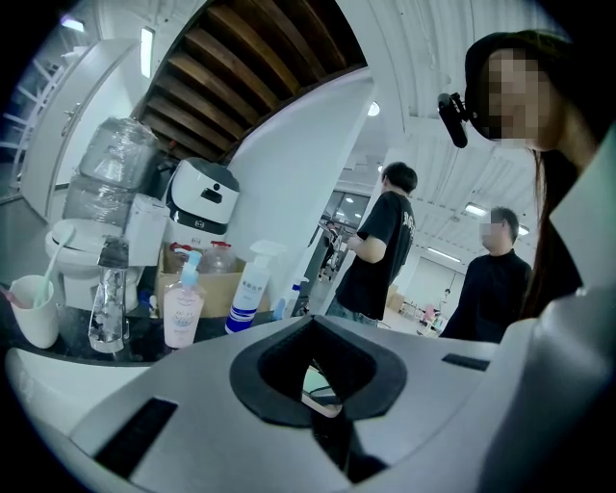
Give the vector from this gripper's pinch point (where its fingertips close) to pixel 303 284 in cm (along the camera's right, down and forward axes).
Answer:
(-6.8, 34.4, 133.0)

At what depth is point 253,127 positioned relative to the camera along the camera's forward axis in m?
1.349

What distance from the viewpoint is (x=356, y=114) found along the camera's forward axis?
2.779 feet

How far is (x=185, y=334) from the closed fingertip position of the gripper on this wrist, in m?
0.267

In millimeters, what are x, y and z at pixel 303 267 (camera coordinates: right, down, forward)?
(-56, 208, 1366)

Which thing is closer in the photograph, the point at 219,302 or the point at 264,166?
the point at 219,302

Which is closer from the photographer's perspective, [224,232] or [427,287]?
[224,232]

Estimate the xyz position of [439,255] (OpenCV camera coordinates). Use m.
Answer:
(4.716, 0.376, 4.253)

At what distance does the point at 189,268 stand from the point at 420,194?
11.406 ft

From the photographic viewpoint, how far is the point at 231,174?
1.039m

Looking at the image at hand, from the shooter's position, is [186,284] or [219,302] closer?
[186,284]

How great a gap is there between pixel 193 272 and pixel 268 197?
1.012m

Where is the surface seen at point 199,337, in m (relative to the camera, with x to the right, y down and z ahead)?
(-0.238, 0.200, 0.240)

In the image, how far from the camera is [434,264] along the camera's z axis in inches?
175.89

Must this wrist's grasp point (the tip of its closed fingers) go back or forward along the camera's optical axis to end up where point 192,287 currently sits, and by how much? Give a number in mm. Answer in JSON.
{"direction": "forward", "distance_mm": 85}

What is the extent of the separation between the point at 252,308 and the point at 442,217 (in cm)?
374.4

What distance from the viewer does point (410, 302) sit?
4.598 metres

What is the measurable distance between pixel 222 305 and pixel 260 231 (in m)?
0.611

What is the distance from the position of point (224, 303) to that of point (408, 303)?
5.998m

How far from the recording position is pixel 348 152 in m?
0.888

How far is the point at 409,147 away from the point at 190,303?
8.382ft

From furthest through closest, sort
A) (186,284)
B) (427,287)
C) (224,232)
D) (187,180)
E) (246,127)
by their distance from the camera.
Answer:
(427,287)
(246,127)
(224,232)
(187,180)
(186,284)

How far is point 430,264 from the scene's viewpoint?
4.549 m

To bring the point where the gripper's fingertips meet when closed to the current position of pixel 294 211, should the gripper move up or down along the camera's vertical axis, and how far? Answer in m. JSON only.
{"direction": "up", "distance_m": 0.275}

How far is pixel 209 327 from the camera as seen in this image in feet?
0.923

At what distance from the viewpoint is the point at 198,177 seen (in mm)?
830

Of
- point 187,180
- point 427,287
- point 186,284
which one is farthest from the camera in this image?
point 427,287
